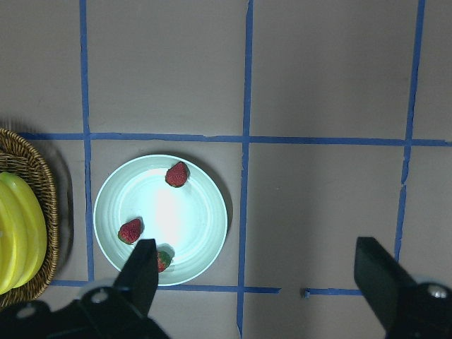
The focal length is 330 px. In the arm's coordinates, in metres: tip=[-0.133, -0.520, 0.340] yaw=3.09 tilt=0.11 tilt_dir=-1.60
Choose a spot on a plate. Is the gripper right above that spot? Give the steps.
Plate: pixel (186, 217)
Where the gripper would land: (245, 171)
Offset right in the picture ≈ -0.090 m
Offset up in the picture ≈ -0.069 m
Picture right, in the arm's axes = (cos(yaw), sin(yaw)) = (cos(3.09), sin(3.09)) = (-0.999, 0.052)
Picture up, in the arm's axes = (-sin(yaw), cos(yaw)) = (-0.052, -0.999)
Move = offset right × picture right + offset up × picture up = -0.090 × (-0.999, 0.052) + (-0.069) × (-0.052, -0.999) = (0.093, 0.064) m
New position = tip + move = (-0.133, -0.520) + (0.093, 0.064) = (-0.040, -0.456) m
Length of the move = √(0.093² + 0.064²) = 0.113 m
Lined up (within 0.02 m)? 0.113 ≥ 0.02, so no
